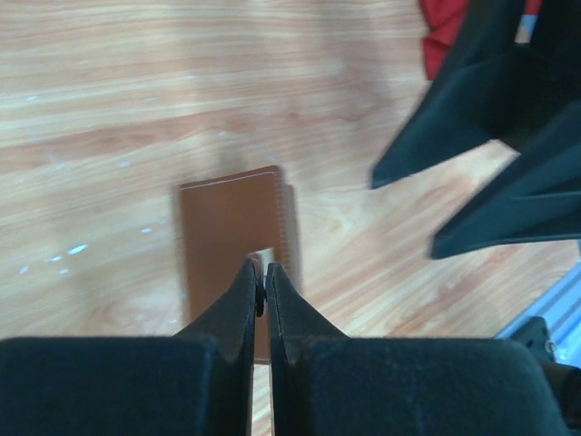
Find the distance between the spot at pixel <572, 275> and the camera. 53 centimetres
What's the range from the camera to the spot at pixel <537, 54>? 18 centimetres
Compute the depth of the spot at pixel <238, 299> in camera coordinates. 10 centimetres
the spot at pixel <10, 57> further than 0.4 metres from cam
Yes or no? no
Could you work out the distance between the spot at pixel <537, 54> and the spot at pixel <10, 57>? 26 centimetres
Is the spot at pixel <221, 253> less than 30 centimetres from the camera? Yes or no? yes
